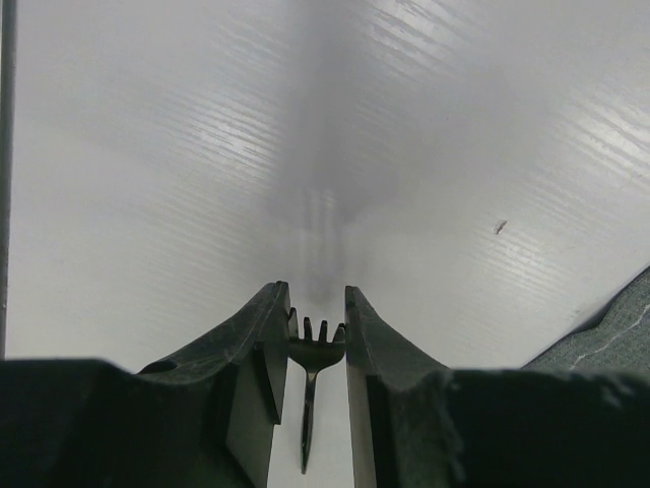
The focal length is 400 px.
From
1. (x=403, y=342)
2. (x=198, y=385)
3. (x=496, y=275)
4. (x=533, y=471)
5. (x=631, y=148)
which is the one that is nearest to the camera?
(x=533, y=471)

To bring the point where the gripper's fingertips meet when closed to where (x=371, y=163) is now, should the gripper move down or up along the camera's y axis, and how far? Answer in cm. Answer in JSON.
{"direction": "up", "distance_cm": 4.9}

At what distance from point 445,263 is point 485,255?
0.02 meters

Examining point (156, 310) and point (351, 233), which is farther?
point (156, 310)

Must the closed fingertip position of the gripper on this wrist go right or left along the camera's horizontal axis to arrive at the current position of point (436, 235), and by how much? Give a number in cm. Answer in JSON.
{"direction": "right", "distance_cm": 5.1}

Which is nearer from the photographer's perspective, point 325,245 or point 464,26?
point 464,26

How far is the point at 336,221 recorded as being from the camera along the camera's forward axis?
0.17m

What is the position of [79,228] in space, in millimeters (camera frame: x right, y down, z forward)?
(-112, -9, 176)

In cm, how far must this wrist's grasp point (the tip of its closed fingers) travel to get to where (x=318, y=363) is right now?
3.4

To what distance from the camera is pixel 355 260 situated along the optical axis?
0.600 ft

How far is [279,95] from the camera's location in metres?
0.14

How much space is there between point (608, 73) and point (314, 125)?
0.10 metres

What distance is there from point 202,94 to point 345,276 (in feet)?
0.32

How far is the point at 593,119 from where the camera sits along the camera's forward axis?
0.14 m

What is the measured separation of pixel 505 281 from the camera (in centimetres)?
18.8

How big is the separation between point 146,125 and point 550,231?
172 millimetres

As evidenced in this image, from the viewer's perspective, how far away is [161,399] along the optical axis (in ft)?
0.15

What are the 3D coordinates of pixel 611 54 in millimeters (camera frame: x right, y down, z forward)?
(95, -65, 132)

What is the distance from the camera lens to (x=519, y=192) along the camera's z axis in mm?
162

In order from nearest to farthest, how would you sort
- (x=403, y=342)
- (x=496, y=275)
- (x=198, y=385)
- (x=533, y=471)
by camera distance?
1. (x=533, y=471)
2. (x=198, y=385)
3. (x=403, y=342)
4. (x=496, y=275)

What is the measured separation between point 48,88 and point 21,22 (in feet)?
0.07

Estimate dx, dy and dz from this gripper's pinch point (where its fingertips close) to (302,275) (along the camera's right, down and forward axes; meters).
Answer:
(-0.008, -0.004, 0.039)

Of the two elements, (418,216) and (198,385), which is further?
(418,216)

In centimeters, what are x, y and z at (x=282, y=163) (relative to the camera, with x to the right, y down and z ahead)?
(-1.8, -3.3, 15.6)

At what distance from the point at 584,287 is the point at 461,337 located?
63mm

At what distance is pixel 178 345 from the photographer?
218 mm

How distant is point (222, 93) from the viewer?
0.464ft
